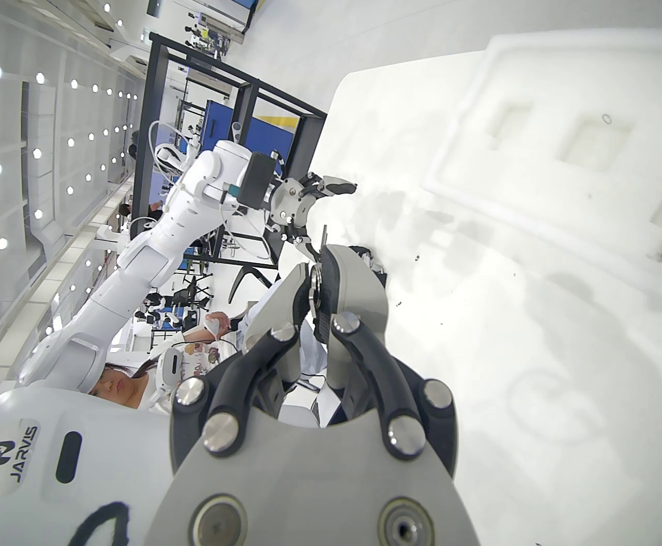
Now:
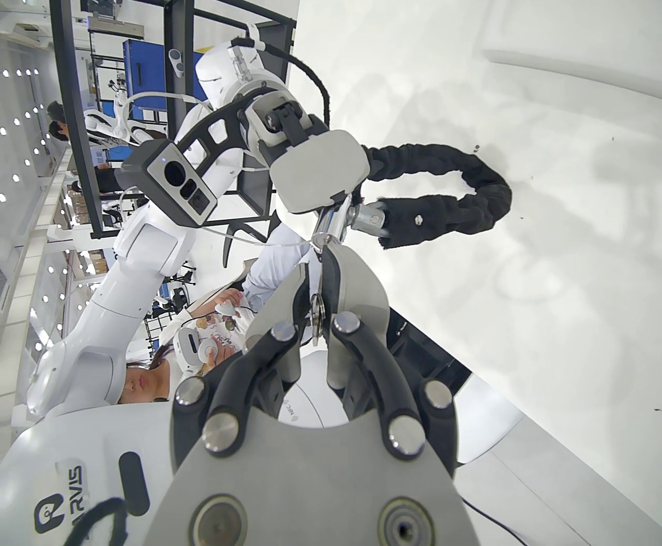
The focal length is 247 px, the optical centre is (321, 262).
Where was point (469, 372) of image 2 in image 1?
hidden
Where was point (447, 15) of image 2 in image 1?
[417, 149]
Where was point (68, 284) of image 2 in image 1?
[98, 280]
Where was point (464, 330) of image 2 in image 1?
hidden
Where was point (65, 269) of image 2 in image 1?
[101, 266]
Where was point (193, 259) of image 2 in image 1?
[213, 287]
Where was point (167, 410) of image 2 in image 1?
[118, 411]
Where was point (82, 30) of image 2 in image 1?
[182, 76]
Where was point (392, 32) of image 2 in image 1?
[380, 152]
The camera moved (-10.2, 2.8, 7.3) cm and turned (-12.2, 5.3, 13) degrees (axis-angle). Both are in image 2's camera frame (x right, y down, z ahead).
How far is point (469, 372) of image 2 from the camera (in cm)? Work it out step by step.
In image 1: hidden, so can't triangulate
Depth ≈ 63.4 cm
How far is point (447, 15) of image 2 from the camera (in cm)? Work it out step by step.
In image 1: (417, 149)
Lens distortion: too large to triangulate
Depth ≈ 30.3 cm
